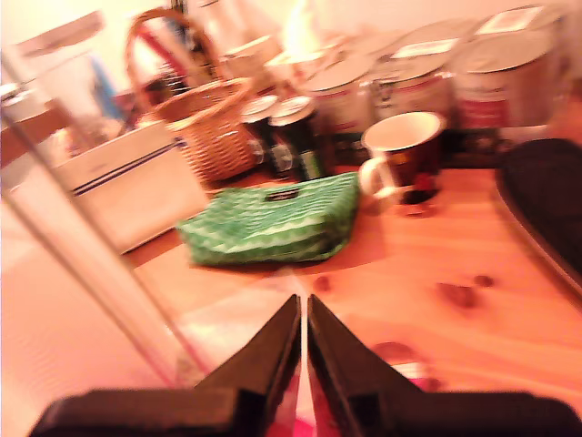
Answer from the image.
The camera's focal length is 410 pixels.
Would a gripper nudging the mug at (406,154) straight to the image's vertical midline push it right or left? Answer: left
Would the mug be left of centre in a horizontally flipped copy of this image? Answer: yes
